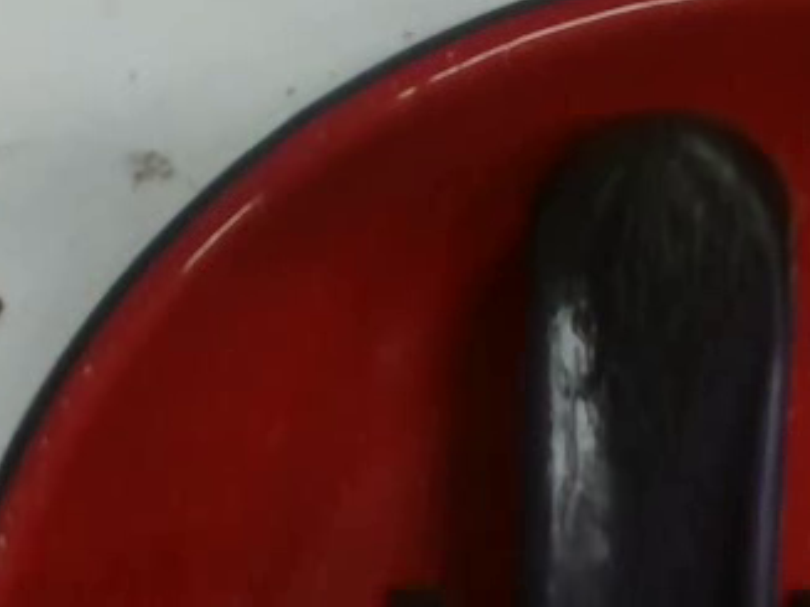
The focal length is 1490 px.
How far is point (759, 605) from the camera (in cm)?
19.1
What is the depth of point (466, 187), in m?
0.227
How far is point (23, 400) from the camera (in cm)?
24.8
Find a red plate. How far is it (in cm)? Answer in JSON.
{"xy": [271, 439], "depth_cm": 23.1}
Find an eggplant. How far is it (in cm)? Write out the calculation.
Position in the image: (660, 241)
Endpoints: (527, 494), (779, 507)
Size in the image = sqrt((779 - 527)**2 + (507 - 494)**2) = 252 px
True size ~ 3.3 cm
Distance from the camera = focal length * true size / size in the image = 1490 * 3.3 / 252 = 19.5 cm
